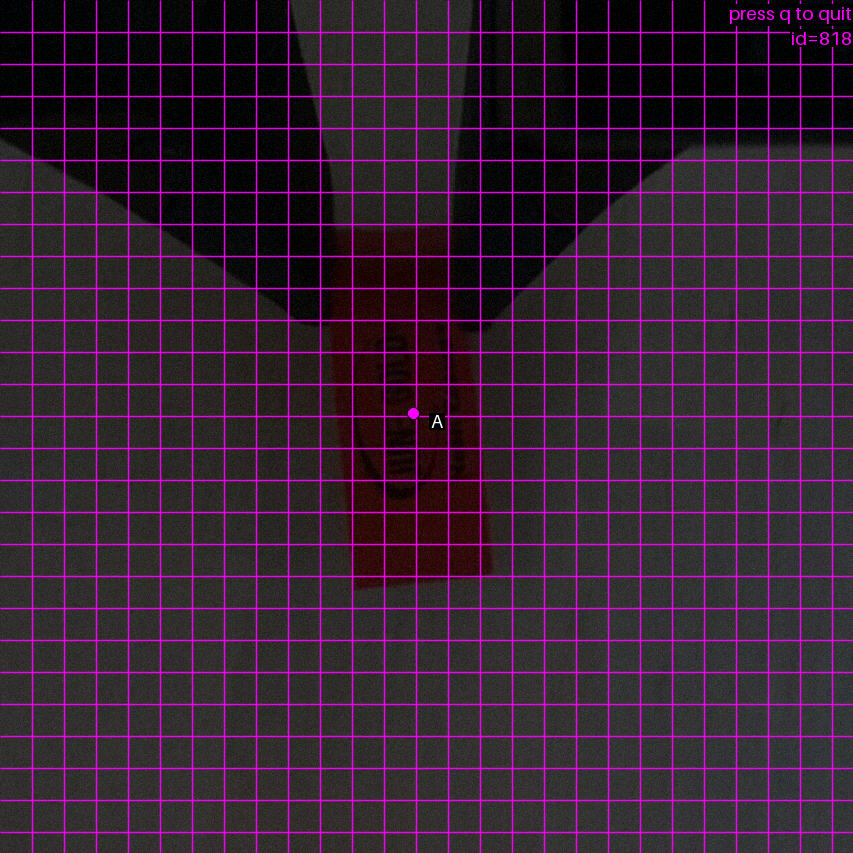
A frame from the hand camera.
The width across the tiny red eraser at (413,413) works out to 0.019 meters.
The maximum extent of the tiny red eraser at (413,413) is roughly 0.048 meters.
